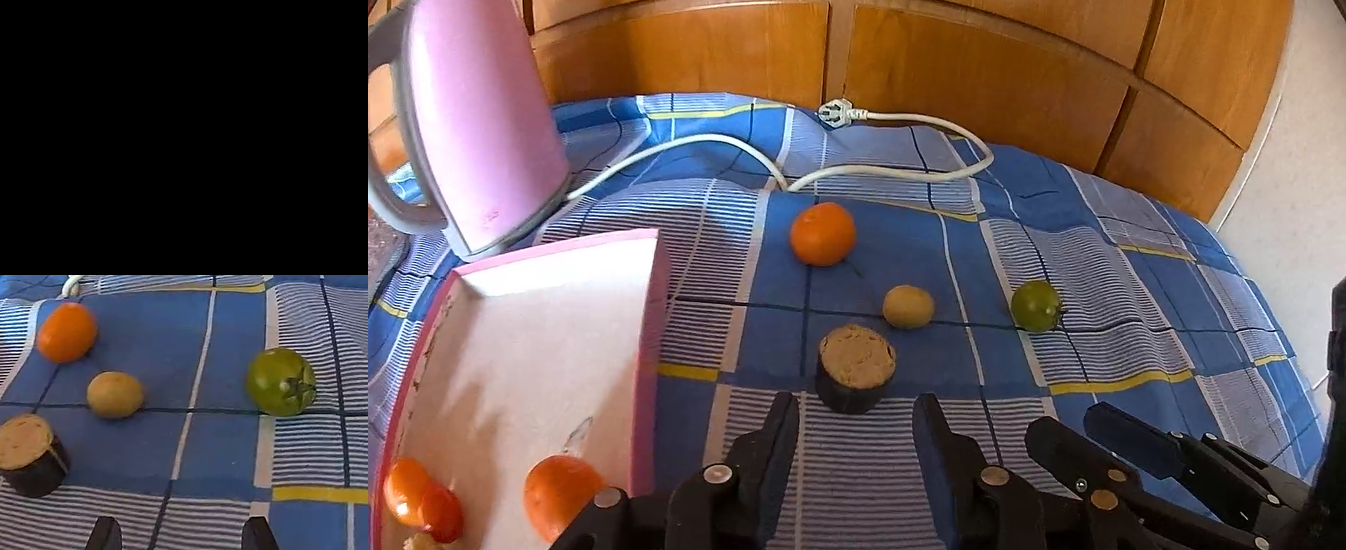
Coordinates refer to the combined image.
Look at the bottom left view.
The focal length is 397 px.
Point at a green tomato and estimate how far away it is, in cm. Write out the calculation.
Location: (281, 381)
Edges: (245, 382), (315, 382)
Span in pixels = 315 - 245 = 70 px
Real span ≈ 3.3 cm
Depth = focal length × real span / span in pixels = 397 × 3.3 / 70 = 18.7 cm
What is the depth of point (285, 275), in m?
0.255
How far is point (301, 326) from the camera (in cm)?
22.7
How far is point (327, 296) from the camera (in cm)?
23.6
